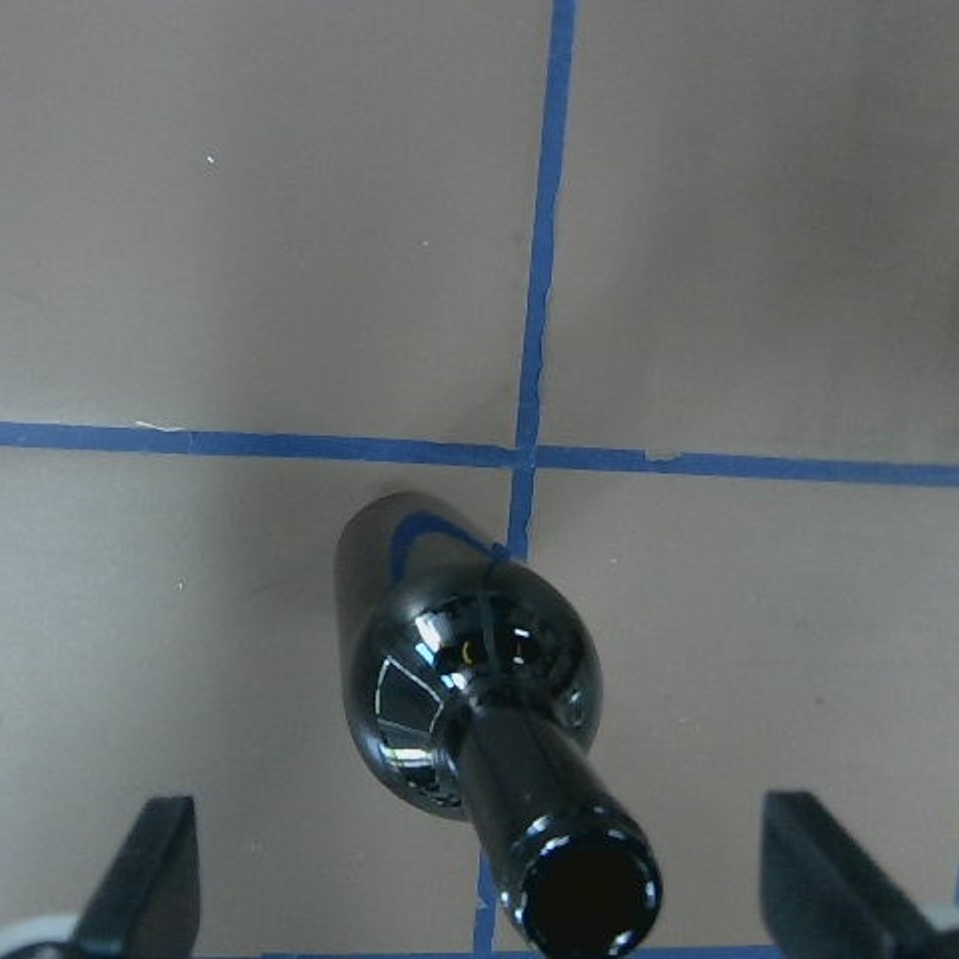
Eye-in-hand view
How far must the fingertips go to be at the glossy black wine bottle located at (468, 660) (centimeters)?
~7.6cm
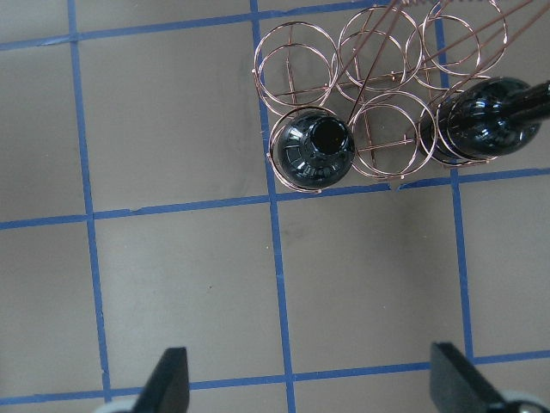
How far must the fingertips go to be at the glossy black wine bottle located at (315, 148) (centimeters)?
~14.6cm
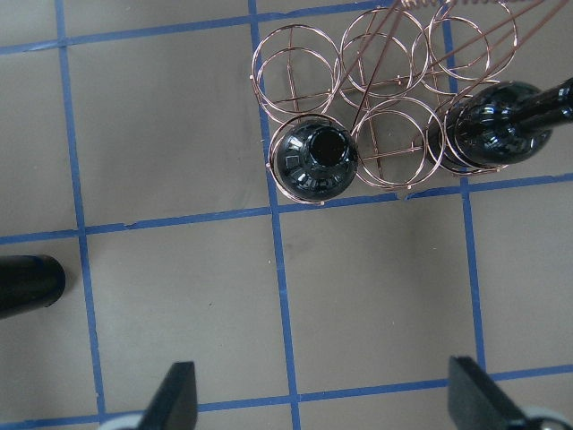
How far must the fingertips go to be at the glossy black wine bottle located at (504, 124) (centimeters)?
~27.7cm
